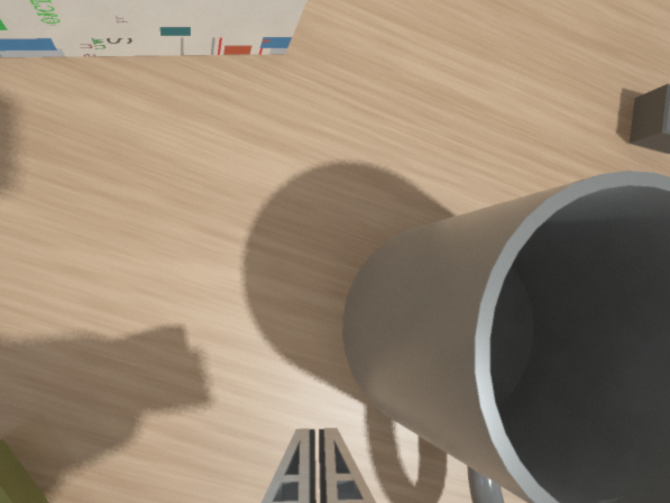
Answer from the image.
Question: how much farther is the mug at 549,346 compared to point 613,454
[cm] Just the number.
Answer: 5.5

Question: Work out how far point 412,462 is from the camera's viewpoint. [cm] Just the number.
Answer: 21.3

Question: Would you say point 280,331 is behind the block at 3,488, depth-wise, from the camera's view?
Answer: Yes.

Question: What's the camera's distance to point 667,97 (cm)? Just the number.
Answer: 22.7

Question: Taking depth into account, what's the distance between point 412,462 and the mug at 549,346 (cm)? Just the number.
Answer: 6.3

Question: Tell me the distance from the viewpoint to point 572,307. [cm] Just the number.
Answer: 19.9

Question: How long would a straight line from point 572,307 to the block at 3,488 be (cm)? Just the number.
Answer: 17.8

